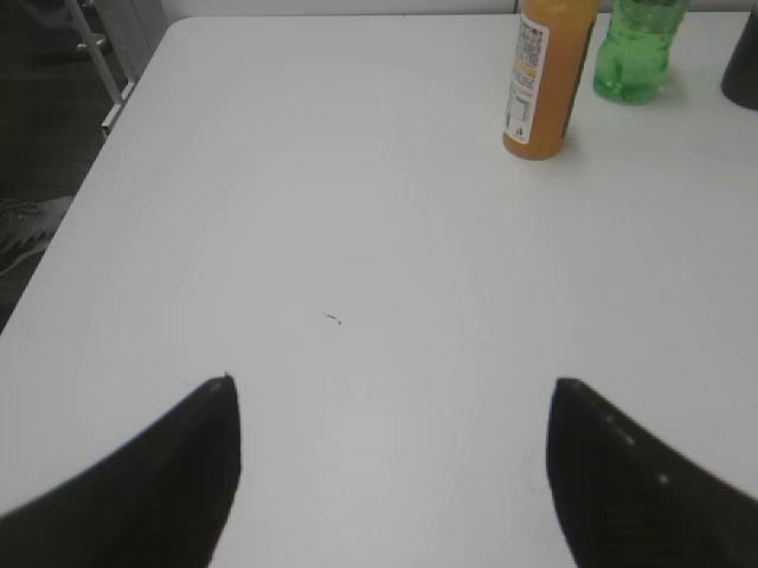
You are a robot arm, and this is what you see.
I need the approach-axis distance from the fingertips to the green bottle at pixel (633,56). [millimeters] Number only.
389
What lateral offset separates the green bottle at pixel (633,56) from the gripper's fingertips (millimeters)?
right by 191
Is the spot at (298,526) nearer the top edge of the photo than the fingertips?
no
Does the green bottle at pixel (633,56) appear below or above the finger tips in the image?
above
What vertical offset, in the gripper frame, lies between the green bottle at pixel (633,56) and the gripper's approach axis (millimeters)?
up by 67
